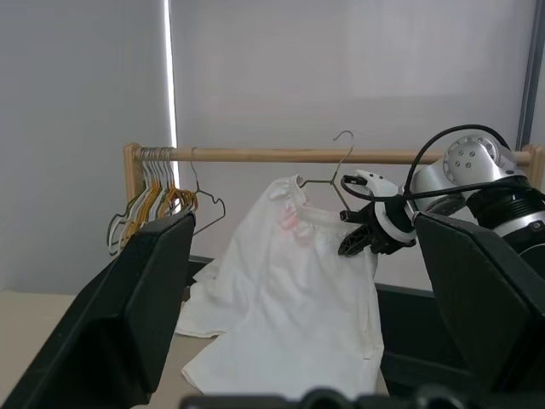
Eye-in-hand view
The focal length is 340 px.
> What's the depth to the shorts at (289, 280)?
About 56.0 centimetres
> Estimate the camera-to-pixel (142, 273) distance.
About 6.6 centimetres
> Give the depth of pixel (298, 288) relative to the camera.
About 54.9 centimetres
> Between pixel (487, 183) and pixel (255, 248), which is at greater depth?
Pixel (255, 248)
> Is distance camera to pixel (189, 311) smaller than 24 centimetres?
No
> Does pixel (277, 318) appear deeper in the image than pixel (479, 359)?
Yes
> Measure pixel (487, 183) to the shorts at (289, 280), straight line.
About 33.2 centimetres
